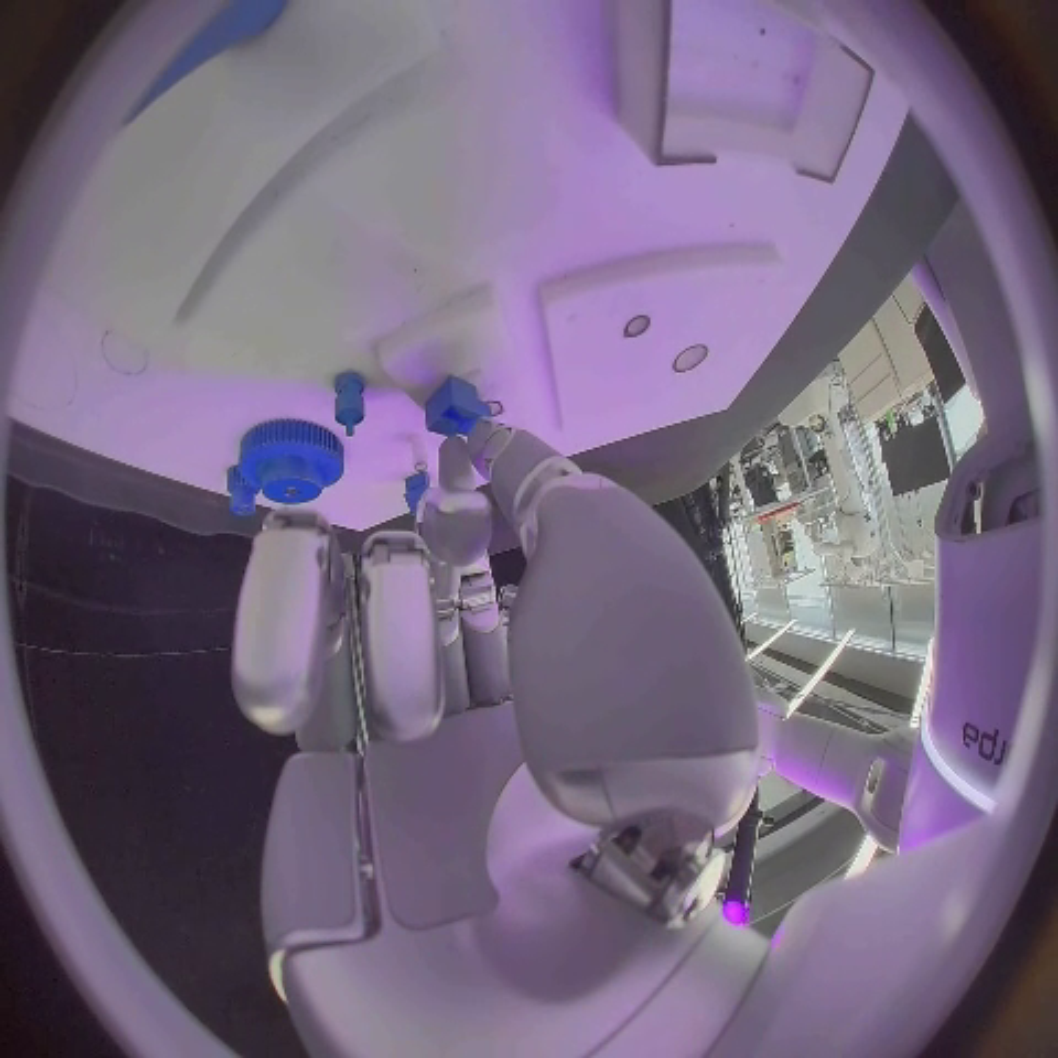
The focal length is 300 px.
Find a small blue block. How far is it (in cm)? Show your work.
Position in the image: (455, 404)
Endpoints: (430, 430), (477, 390)
Span in pixels = sqrt((477 - 430)^2 + (430 - 390)^2) = 62 px
Physical span ≈ 2.6 cm
Depth = focal length * physical span / span in pixels = 300 * 2.6 / 62 = 12.6 cm
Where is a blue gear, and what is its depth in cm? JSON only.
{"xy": [289, 461], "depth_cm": 12.8}
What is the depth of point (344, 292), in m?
0.077
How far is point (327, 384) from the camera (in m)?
0.111
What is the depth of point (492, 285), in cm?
9.3
